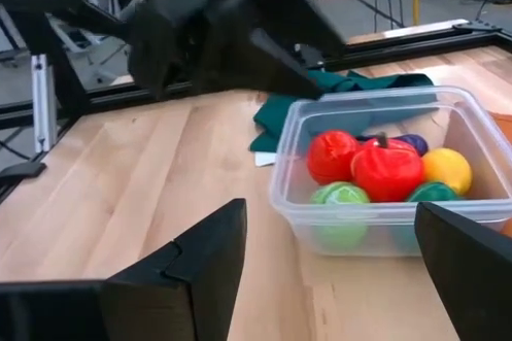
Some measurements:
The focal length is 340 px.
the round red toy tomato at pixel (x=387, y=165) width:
53 millimeters
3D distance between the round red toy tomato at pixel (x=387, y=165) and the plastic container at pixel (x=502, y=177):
77 millimeters
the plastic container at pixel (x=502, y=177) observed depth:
231 millimeters
